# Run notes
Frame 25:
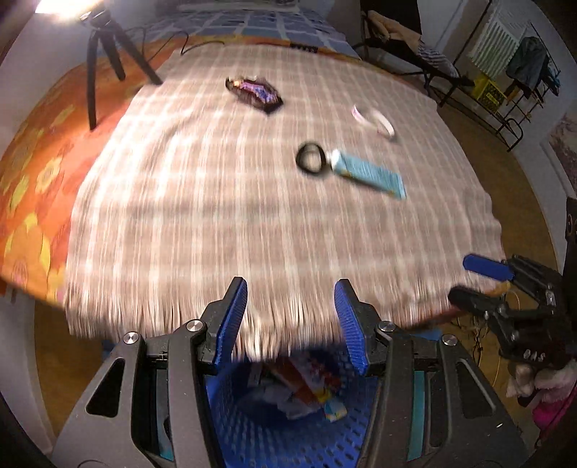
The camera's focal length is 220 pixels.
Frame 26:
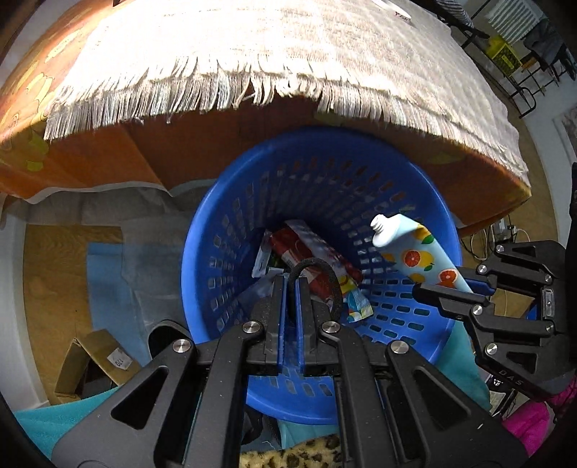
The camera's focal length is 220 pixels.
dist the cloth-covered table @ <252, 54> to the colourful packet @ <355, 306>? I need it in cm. Around 29.2 cm
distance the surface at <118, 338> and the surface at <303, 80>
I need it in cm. Around 49.4 cm
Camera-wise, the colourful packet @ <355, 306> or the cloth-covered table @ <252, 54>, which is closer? The cloth-covered table
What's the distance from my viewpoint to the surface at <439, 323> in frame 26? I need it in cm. Around 17.1 cm
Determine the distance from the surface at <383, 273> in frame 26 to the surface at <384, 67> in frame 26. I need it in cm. Around 25.7 cm
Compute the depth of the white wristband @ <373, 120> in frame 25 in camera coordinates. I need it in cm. Around 30.7 cm
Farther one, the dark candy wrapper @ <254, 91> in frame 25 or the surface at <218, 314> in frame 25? The dark candy wrapper @ <254, 91> in frame 25
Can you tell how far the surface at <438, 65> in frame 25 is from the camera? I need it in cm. Around 66.5 cm
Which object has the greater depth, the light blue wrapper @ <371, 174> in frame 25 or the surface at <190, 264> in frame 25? The light blue wrapper @ <371, 174> in frame 25
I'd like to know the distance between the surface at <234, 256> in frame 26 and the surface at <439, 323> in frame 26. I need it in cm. Around 26.4 cm
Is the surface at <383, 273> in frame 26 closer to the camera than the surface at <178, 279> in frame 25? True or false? False
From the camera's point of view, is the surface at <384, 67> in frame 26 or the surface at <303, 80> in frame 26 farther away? The surface at <384, 67> in frame 26
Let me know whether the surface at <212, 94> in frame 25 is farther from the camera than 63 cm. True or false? False
